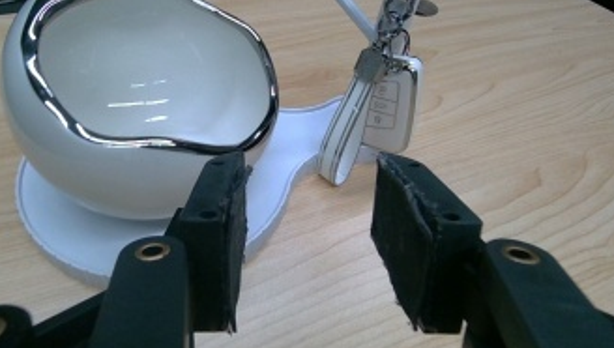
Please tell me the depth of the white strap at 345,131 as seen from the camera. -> Roughly 0.257 m from the viewpoint.
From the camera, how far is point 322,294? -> It's roughly 0.225 m from the lens.
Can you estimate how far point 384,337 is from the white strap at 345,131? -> approx 0.119 m
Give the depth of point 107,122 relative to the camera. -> Looks like 0.228 m.
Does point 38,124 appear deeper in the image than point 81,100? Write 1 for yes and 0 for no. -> 0
